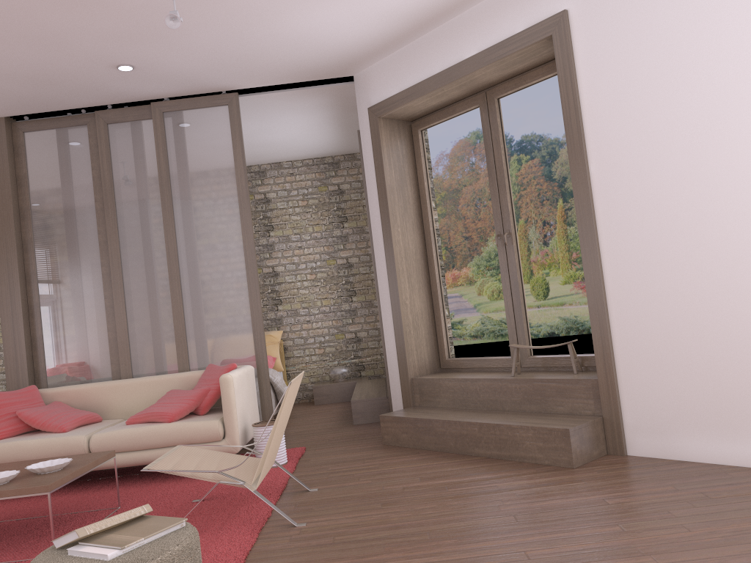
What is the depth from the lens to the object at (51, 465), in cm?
375.6
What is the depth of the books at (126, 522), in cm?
249.1
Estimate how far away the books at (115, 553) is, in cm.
245.2
